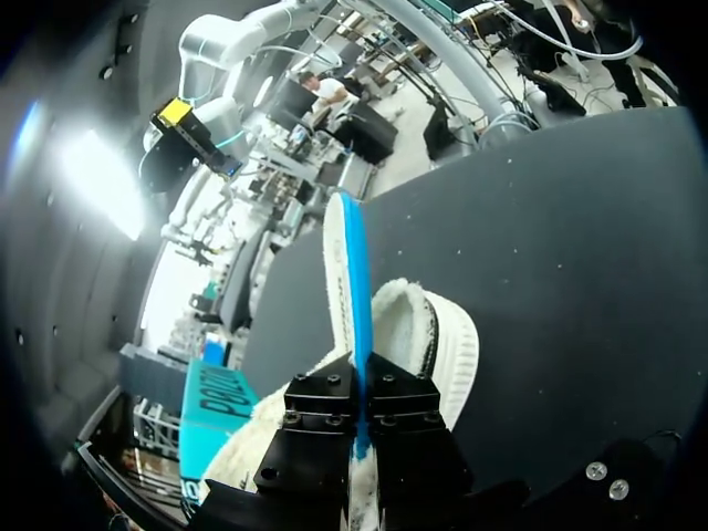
(1) Which of these is closer to the viewer: the shoe seen at (449,347) or the point at (243,190)? Tell me briefly.
Solution: Closer: the shoe seen at (449,347)
(2) The point at (444,199) and the point at (172,305): which of them is farther from the lens? Answer in a sentence.
Solution: That would be the point at (172,305).
(3) Which is nearest the camera out of the point at (381,152) and the point at (474,434)? Tell me briefly.
Solution: Should be the point at (474,434).
(4) Please give distance of the point at (381,152) from the shoe seen at (449,347). Report lengths in inches. Answer in a sentence.
Solution: That's roughly 86.8 in.
(5) Of the two, the point at (279,349) and the point at (202,287), which is closest to the camera? Tell me briefly.
Solution: The point at (279,349), it seems.
(6) Any idea how far the point at (444,199) is from the point at (202,287) in inches? Tell me briefly.
Solution: About 199.0 in.
